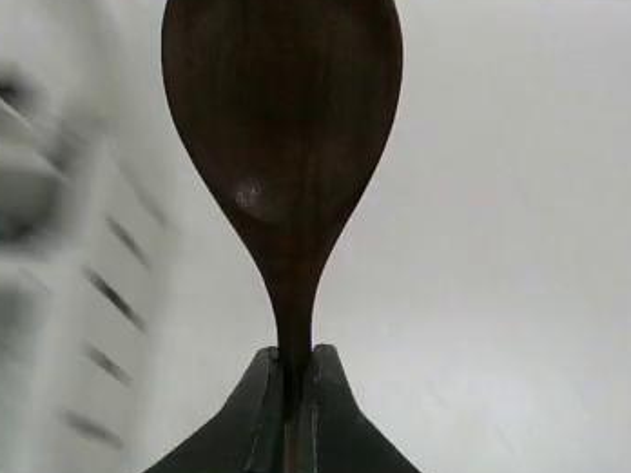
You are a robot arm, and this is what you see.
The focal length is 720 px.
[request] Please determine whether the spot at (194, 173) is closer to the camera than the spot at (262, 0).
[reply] No
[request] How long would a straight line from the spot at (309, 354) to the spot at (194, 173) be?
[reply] 31.2 centimeters
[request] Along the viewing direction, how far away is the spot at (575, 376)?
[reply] 39.4 centimeters
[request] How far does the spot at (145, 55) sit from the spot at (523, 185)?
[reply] 24.7 centimeters
